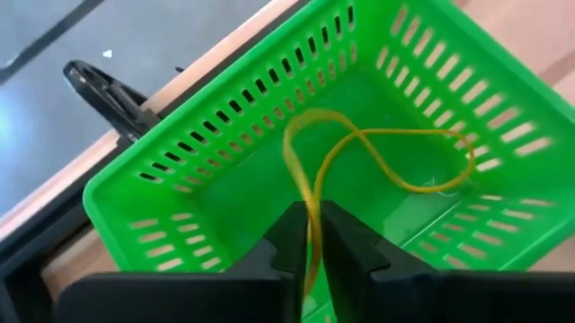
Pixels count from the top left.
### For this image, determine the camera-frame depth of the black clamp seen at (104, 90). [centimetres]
15.1cm

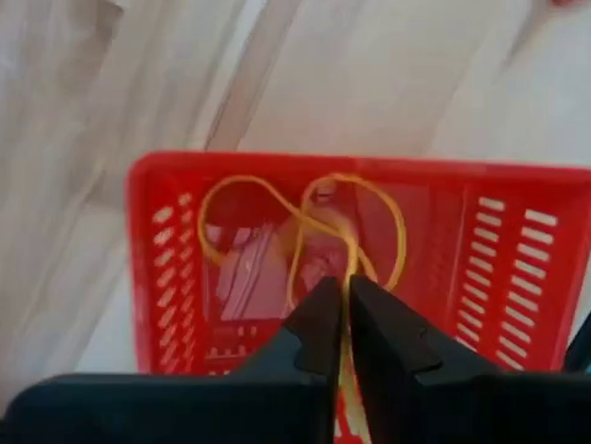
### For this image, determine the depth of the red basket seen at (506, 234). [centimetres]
17.5cm

